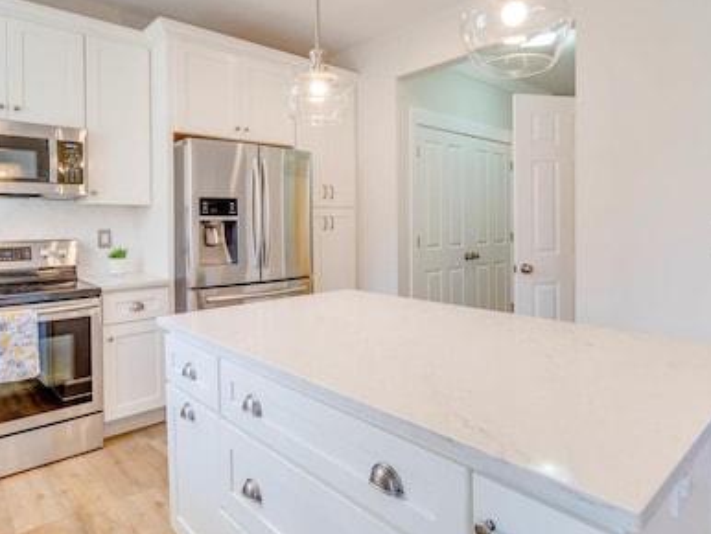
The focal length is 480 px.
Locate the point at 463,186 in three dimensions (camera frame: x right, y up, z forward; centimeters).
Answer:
(101, 76, 439)

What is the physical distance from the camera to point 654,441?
0.78 m

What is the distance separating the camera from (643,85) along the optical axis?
2288 millimetres

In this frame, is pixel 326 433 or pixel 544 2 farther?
pixel 544 2

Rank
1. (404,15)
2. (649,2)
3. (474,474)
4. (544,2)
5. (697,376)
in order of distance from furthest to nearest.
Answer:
1. (404,15)
2. (649,2)
3. (544,2)
4. (697,376)
5. (474,474)

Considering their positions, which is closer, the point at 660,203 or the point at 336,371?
the point at 336,371

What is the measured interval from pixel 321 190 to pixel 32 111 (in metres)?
1.86

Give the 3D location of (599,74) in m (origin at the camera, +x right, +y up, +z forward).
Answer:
(1.30, 1.03, 2.43)

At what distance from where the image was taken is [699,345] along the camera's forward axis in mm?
1312

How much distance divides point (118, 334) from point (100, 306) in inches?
7.9

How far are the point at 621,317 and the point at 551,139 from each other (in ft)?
4.21

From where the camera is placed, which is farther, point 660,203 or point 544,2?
point 660,203

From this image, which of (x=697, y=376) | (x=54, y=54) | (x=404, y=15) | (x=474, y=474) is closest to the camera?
(x=474, y=474)

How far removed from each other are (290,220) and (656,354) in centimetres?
246

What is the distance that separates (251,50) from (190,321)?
87.9 inches

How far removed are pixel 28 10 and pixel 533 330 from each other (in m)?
3.04

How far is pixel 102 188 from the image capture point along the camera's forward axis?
9.57ft

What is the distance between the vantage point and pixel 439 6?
308 cm

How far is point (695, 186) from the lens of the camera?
86.1 inches

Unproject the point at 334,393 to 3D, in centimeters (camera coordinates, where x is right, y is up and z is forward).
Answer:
(-4, -26, 105)

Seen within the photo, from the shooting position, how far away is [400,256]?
370cm

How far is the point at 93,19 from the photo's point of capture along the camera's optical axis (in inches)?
111

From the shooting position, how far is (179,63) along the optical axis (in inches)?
115
